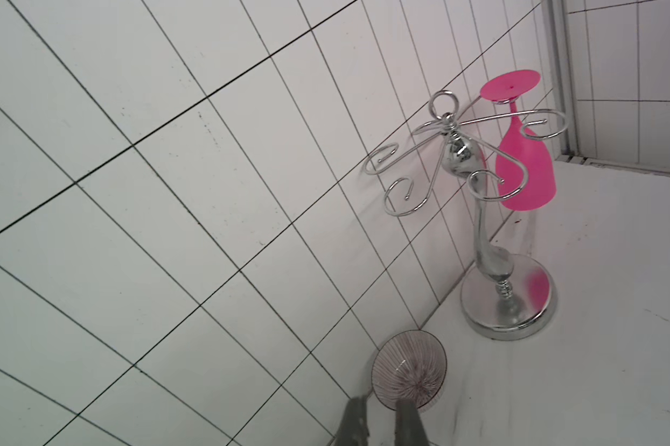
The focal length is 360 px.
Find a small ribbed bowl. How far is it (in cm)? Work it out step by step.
Position in the image: (410, 365)
Edges: (372, 369), (445, 370)
Size in pixels = sqrt((445 - 372)^2 + (370 - 369)^2) = 73 px
Physical size ≈ 10.6 cm
Distance = focal length * physical size / size in pixels = 360 * 10.6 / 73 = 52.3 cm
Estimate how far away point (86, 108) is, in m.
0.299
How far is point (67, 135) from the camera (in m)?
0.295
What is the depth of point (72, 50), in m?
0.286
